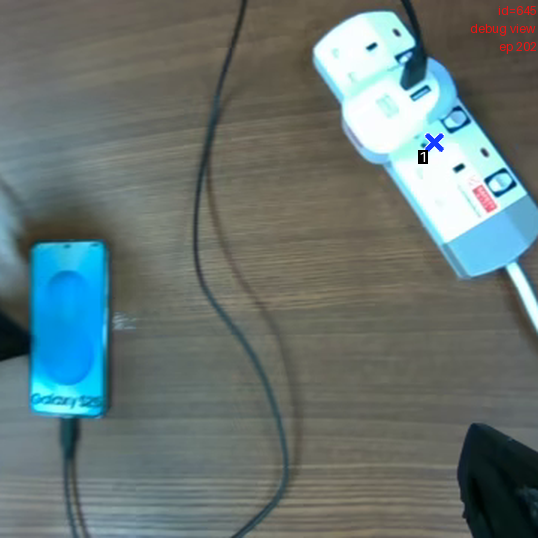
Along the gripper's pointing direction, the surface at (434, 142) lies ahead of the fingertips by 272 millimeters.
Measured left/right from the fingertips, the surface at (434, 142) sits 143 millimeters right.
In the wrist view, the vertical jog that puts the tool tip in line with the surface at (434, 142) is 11 millimeters up.
